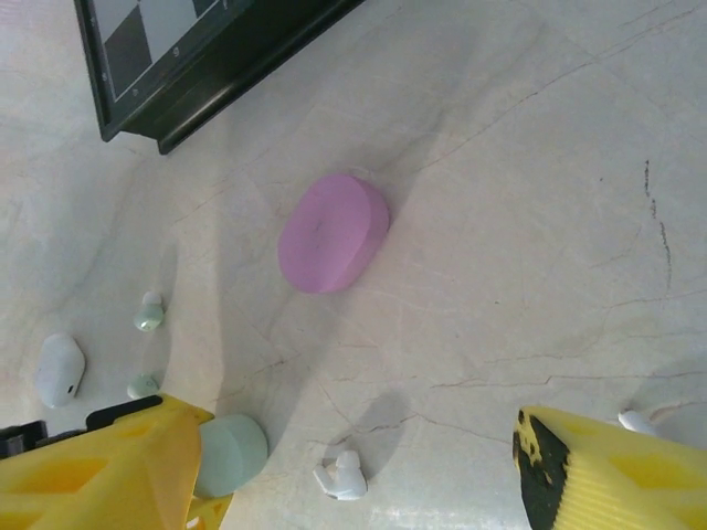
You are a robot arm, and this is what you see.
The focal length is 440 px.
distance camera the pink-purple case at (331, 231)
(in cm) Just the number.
19.4
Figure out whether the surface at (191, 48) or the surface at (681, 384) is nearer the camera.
surface at (681, 384)
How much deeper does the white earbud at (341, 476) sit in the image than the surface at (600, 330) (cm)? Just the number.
4.8
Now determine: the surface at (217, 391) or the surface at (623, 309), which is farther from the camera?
surface at (217, 391)
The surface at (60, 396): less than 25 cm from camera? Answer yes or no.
no
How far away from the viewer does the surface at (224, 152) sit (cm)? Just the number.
26.7
